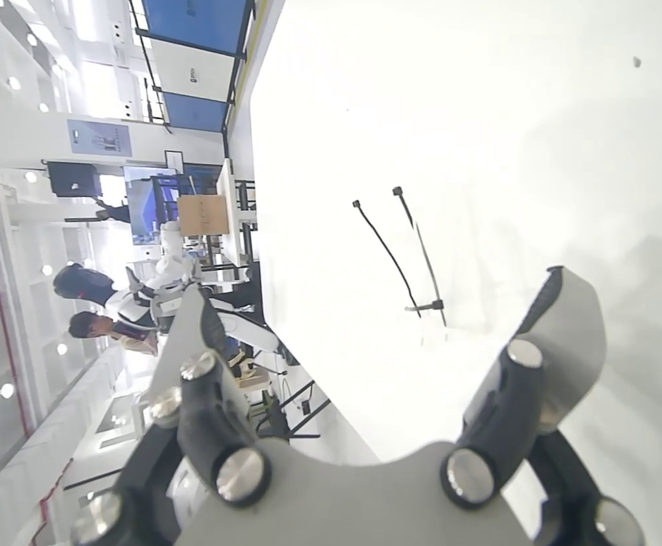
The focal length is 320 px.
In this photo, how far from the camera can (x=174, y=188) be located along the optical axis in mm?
2655

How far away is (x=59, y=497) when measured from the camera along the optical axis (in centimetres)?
448.1

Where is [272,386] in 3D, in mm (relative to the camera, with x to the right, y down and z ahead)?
(-679, 1428, 3861)

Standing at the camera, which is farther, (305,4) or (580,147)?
(305,4)

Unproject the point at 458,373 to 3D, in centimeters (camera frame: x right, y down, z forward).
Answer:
(9.0, 6.9, 19.4)

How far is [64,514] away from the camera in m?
4.452

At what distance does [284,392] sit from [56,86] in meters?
5.263

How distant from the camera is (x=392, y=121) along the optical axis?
234 mm

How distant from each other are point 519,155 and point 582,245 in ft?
0.180

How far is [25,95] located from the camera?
169.42 inches

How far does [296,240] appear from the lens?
0.508 metres

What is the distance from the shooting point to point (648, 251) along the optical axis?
0.098m

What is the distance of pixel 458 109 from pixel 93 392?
6.410 metres

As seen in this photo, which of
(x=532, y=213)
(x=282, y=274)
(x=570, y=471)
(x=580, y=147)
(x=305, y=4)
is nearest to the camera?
(x=570, y=471)

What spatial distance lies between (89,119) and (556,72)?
232.35 inches

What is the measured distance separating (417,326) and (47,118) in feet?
19.421

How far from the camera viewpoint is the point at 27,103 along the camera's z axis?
14.216 ft

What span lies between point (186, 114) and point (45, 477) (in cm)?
516.5

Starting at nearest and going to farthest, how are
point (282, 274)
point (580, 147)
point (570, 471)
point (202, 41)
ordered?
1. point (570, 471)
2. point (580, 147)
3. point (282, 274)
4. point (202, 41)

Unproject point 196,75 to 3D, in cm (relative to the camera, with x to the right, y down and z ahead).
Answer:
(-152.7, -232.5, 368.4)

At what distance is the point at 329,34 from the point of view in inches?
12.71

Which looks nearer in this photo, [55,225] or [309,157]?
[309,157]

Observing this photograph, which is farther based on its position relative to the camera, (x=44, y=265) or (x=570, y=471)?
(x=44, y=265)
